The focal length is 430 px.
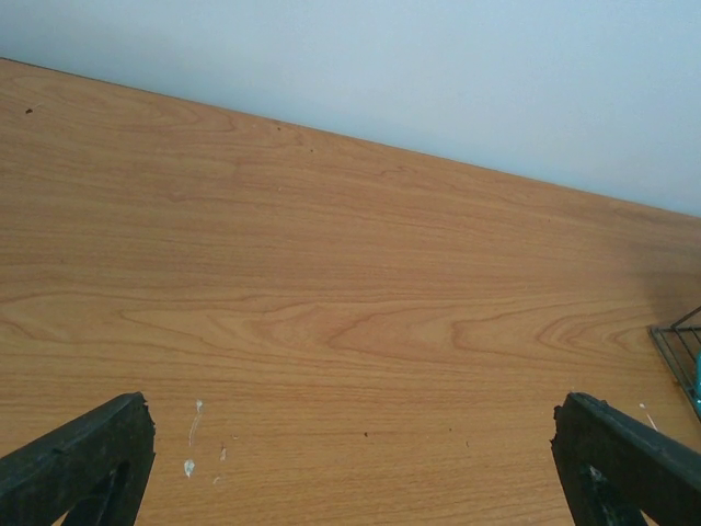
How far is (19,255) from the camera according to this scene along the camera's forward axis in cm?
25.6

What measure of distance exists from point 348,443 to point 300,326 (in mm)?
84

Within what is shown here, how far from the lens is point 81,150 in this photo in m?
0.305

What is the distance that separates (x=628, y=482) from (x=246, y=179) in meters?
0.322

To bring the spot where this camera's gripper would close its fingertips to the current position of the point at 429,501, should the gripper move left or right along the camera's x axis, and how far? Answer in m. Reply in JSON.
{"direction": "right", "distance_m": 0.052}

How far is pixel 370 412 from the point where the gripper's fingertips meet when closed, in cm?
20.6

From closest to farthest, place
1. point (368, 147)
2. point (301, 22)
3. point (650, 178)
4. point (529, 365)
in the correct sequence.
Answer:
point (301, 22), point (529, 365), point (368, 147), point (650, 178)

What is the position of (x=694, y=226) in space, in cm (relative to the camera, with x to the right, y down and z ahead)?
(48.6, -5.3, 59.2)

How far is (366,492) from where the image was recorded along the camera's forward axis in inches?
10.40

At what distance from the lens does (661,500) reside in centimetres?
6.3

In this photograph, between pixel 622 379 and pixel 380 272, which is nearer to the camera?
pixel 380 272

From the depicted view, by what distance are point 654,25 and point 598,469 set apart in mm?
416

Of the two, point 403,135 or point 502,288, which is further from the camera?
point 403,135

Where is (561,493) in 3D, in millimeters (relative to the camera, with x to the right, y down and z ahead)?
(159, 170, 314)

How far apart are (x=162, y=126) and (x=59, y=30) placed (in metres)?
0.098

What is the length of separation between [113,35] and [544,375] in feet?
1.452

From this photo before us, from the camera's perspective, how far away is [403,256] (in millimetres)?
368

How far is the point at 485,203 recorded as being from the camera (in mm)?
445

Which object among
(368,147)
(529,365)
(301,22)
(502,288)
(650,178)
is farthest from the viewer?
(650,178)

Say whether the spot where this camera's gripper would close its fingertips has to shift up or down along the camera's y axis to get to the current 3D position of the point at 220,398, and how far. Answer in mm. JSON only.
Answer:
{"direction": "down", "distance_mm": 47}

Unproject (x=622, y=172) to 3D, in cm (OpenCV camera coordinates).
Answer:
(33.6, -11.2, 51.7)

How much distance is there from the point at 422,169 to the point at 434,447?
26.3cm

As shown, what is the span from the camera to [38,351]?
0.236 meters

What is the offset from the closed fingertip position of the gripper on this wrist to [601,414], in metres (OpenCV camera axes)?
(0.046, -0.007, -0.017)

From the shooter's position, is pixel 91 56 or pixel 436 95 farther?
pixel 436 95

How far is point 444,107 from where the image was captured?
41.2cm

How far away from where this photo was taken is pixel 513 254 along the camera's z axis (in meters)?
0.422
